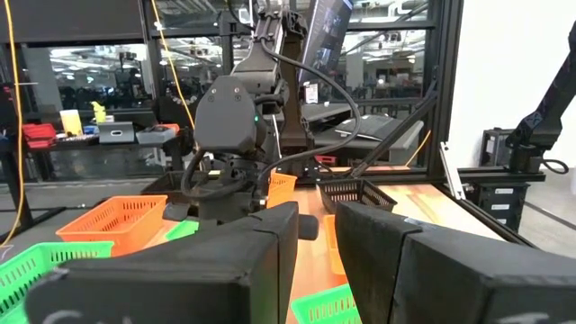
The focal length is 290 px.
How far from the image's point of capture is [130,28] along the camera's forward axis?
262.0 cm

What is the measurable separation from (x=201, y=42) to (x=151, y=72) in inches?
23.25

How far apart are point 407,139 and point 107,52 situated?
289.7 centimetres

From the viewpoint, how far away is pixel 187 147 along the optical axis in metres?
2.478

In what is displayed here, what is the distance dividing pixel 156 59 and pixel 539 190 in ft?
12.467

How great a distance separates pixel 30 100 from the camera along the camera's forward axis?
238.2cm

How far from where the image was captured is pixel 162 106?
7.656 feet

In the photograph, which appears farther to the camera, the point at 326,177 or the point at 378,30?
the point at 378,30

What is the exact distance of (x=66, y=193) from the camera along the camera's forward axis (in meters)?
2.851

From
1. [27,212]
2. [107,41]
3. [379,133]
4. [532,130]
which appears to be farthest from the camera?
[107,41]

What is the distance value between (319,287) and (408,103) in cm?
326.4

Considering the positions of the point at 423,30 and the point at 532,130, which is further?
the point at 423,30

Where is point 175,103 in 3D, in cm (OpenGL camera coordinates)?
(-96.2, 50.4, -243.4)

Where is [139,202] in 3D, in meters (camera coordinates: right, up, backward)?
(-0.304, -0.076, -0.580)

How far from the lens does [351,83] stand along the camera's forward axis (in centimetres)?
321.0

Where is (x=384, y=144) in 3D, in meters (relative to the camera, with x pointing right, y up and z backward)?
(0.254, 0.053, -0.787)

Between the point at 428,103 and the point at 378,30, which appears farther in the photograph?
the point at 378,30

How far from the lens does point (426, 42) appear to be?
10.220 feet

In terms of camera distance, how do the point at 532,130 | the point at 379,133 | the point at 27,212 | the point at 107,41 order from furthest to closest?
the point at 107,41 → the point at 27,212 → the point at 379,133 → the point at 532,130

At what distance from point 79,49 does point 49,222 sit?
159.5 cm

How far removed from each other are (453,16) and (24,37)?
3.394 m

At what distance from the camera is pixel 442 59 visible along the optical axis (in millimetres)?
697

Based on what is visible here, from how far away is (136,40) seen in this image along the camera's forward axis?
8.891 ft
